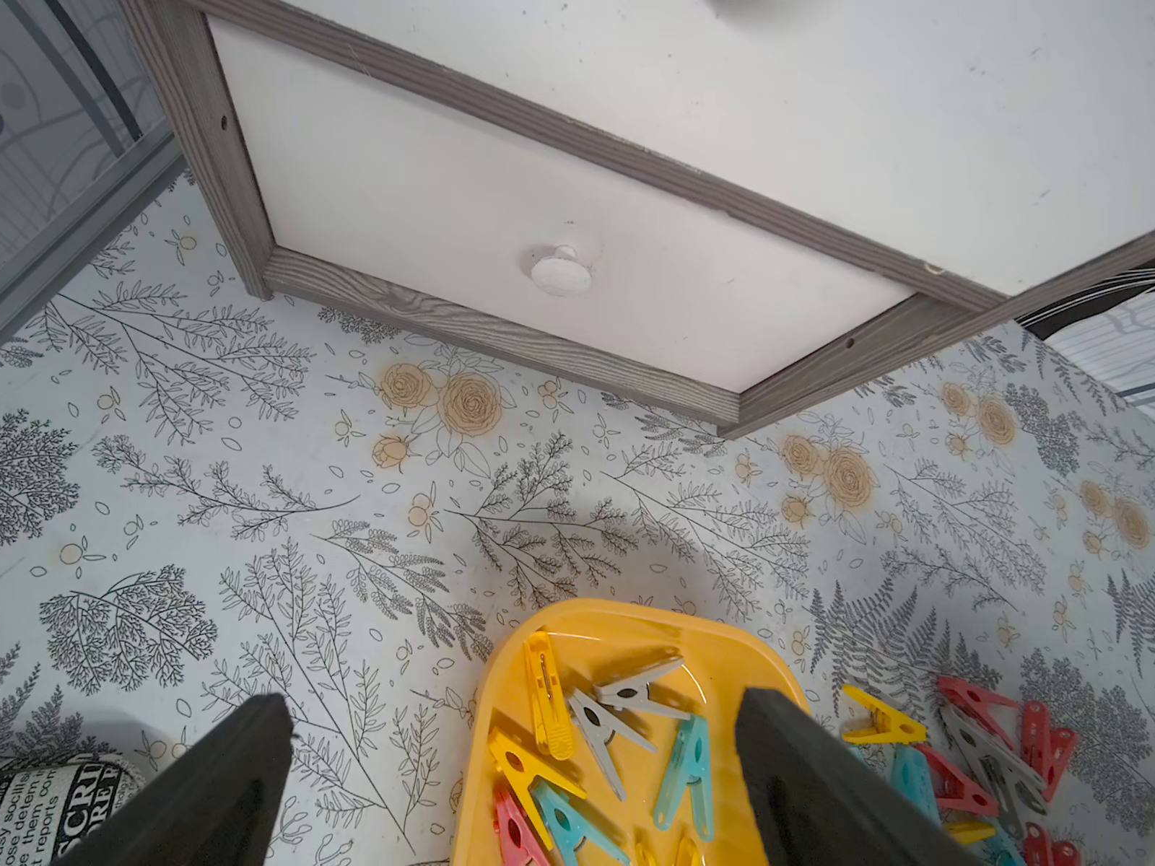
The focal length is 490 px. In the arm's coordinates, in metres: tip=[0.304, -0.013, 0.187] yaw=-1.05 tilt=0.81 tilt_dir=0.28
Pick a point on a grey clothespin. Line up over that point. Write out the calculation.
Grey clothespin: pixel (595, 719)
Where the gripper would land: (427, 643)
Gap right in the picture ≈ 0.090 m
Gap up in the picture ≈ -0.036 m
Picture right, in the arm's axes = (cos(yaw), sin(yaw)) = (cos(-1.05), sin(-1.05)) = (0.498, -0.867)
Picture up, in the arm's axes = (-sin(yaw), cos(yaw)) = (0.867, 0.498)
Move = gap right · picture right + gap up · picture up = 0.090 · (0.498, -0.867) + (-0.036) · (0.867, 0.498) = (0.014, -0.096) m
Target = tip + move = (0.304, -0.013) + (0.014, -0.096) = (0.318, -0.109) m
Distance to move = √(0.014² + (-0.096)²) = 0.097 m
Lined up to begin with (within 0.02 m)? 0.097 ≥ 0.02, so no
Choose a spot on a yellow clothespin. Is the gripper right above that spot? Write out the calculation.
Yellow clothespin: pixel (894, 726)
Where the gripper would land: (427, 643)
Gap right in the picture ≈ 0.287 m
Gap up in the picture ≈ -0.050 m
Picture right, in the arm's axes = (cos(yaw), sin(yaw)) = (cos(-1.05), sin(-1.05)) = (0.498, -0.867)
Picture up, in the arm's axes = (-sin(yaw), cos(yaw)) = (0.867, 0.498)
Move = gap right · picture right + gap up · picture up = 0.287 · (0.498, -0.867) + (-0.050) · (0.867, 0.498) = (0.100, -0.274) m
Target = tip + move = (0.304, -0.013) + (0.100, -0.274) = (0.404, -0.287) m
Distance to move = √(0.100² + (-0.274)²) = 0.292 m
Lined up (within 0.02 m)? 0.292 ≥ 0.02, so no
